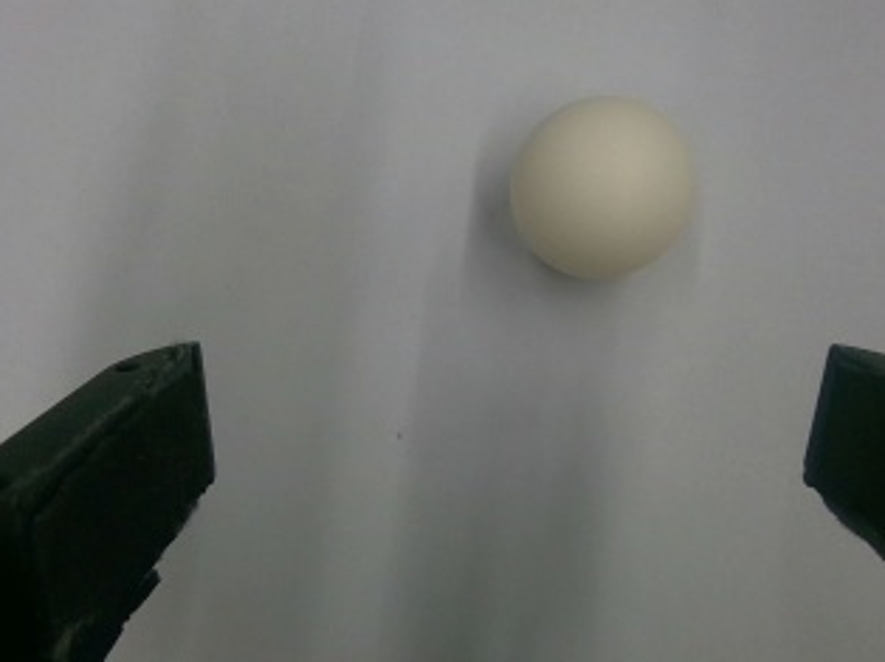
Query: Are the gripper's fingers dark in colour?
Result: Yes, both gripper fingers are dark.
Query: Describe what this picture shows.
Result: A smooth, cream-coloured ball rests on a plain pale grey surface, with two dark gripper fingers reaching in from the left and right edges.
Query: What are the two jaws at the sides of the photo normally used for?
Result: They are used for gripping and picking up objects.
Query: Can I get the width of the white ball at 604,187?
Result: about 3.9 cm
